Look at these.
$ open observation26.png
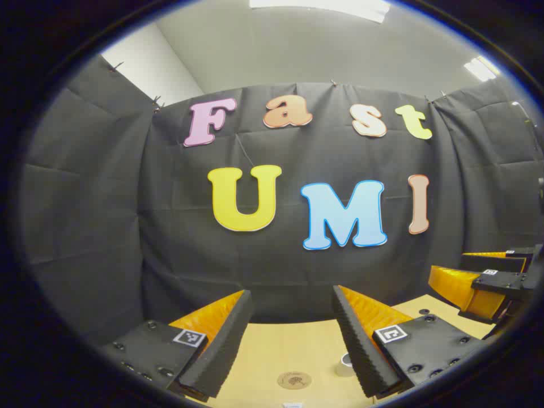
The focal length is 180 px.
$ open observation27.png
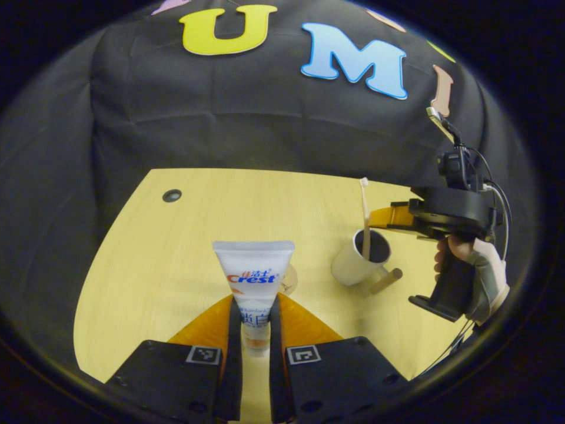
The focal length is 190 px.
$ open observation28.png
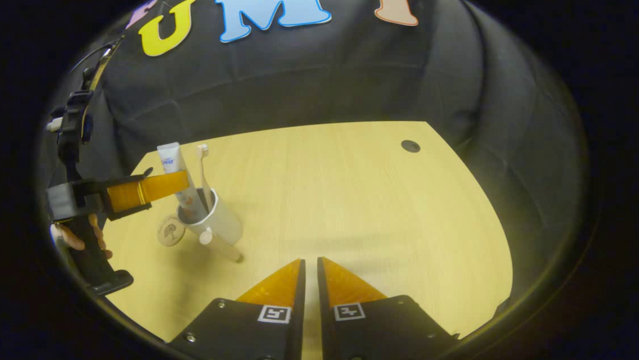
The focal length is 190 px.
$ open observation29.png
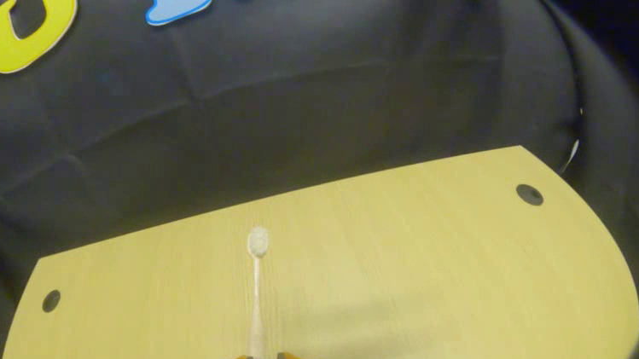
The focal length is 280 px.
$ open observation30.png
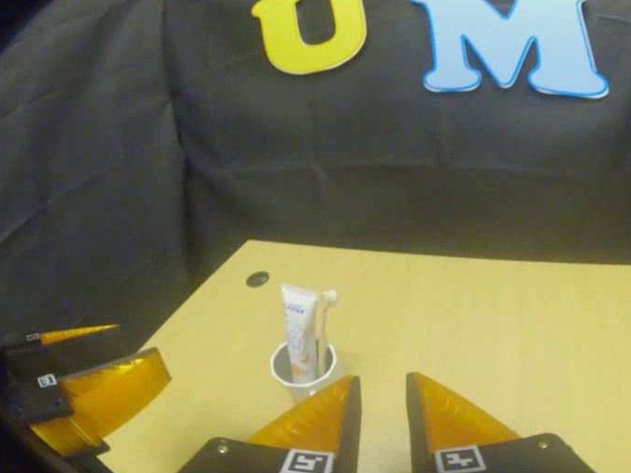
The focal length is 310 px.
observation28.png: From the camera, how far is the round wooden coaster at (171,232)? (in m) 0.274
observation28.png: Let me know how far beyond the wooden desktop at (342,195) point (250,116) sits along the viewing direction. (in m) 0.193
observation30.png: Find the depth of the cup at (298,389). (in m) 0.300
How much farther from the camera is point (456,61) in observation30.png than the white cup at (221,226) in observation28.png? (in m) 0.159
